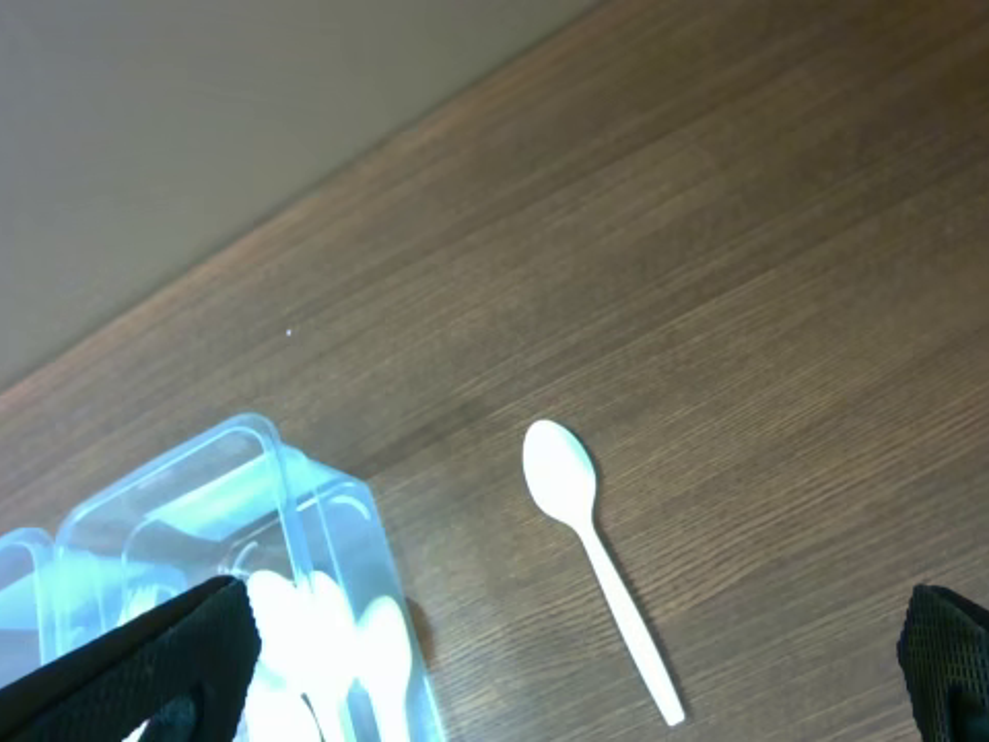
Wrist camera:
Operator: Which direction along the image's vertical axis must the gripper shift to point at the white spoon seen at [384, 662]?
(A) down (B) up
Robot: A
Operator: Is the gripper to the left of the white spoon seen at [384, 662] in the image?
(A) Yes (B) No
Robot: B
